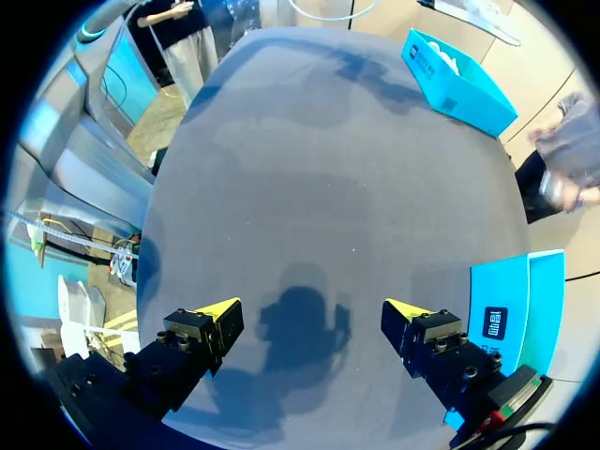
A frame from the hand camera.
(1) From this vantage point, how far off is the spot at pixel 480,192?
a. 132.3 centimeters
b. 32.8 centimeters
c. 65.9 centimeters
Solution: b
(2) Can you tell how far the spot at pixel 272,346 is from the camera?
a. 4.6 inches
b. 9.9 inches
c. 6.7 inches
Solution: b
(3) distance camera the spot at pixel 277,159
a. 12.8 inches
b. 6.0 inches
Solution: a
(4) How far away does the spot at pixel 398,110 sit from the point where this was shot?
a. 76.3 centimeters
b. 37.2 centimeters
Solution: b
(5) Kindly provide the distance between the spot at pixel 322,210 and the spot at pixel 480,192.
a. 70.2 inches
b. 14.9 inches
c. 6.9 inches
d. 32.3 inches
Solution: b
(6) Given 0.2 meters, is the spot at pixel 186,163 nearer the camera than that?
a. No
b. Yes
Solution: a
